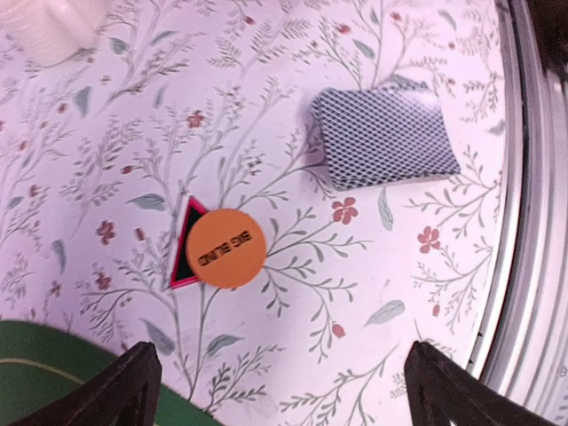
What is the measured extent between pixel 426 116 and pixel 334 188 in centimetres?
7.9

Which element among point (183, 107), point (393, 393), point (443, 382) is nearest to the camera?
point (443, 382)

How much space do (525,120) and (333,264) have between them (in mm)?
223

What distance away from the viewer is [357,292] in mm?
185

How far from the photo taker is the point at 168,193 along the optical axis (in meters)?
0.197

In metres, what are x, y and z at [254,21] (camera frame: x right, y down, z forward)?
(-0.023, -0.158, 0.221)

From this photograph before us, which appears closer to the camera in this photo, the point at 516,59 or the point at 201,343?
the point at 201,343

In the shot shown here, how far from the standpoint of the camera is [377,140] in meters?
0.178

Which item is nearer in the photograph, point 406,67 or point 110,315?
point 110,315

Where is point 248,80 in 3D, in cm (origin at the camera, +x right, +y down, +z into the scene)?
(-2.5, -9.6, 21.0)

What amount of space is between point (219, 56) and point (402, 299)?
0.224 m

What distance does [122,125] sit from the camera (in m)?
0.207

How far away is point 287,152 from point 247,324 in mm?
116

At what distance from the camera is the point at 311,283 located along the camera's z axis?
0.186 m

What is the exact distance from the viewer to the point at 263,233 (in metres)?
0.178

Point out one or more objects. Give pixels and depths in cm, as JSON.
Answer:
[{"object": "black-and-red triangular marker", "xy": [181, 253], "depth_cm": 18.8}, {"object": "orange disc button", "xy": [227, 248], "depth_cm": 17.7}]

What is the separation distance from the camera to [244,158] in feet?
0.657

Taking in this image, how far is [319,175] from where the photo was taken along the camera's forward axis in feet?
0.648
